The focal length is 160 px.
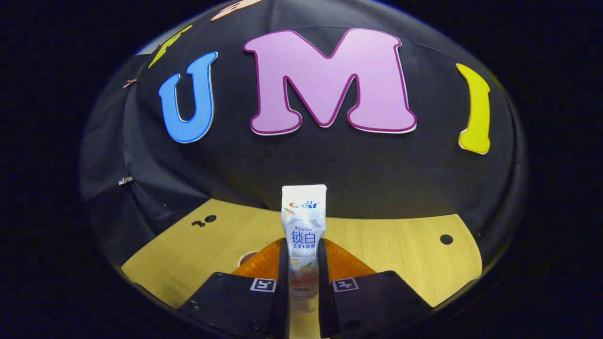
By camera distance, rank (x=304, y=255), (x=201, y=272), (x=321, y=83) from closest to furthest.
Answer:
(x=304, y=255) < (x=321, y=83) < (x=201, y=272)

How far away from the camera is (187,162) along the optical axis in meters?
0.48

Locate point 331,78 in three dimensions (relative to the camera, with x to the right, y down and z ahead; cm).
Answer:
(5.7, -20.9, 23.6)

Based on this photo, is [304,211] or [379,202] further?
[379,202]

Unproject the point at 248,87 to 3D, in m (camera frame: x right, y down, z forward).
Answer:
(-0.120, -0.219, 0.271)

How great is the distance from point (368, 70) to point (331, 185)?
1.092ft

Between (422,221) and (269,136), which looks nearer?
(269,136)

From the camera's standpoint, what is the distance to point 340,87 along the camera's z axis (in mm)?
244

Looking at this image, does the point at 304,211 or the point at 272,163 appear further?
the point at 272,163

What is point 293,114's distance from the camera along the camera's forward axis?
0.29 meters

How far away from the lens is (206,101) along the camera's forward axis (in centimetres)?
30.0

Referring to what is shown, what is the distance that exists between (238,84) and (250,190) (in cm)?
38.4

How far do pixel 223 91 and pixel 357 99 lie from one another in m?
0.31

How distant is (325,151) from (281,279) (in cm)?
30.5

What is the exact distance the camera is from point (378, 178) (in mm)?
354

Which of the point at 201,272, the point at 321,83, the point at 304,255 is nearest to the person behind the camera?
the point at 304,255

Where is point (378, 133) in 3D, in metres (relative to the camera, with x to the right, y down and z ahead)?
(0.160, -0.097, 0.282)

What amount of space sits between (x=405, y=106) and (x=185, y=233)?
81.7 cm

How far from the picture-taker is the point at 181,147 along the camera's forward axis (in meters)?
0.43

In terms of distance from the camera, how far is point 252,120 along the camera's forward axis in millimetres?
315

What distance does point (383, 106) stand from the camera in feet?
0.80

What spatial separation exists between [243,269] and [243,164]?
0.38 meters

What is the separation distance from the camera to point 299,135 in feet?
1.06
